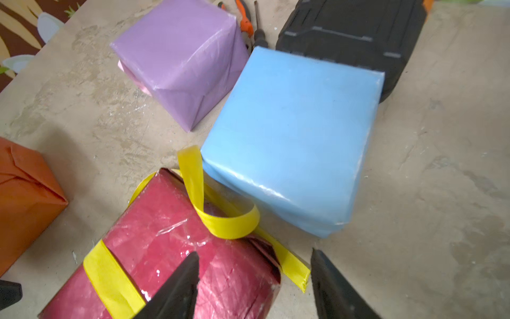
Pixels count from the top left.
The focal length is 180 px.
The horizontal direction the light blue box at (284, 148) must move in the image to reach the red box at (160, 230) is left.
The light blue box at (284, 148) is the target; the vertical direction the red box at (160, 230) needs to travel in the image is up.
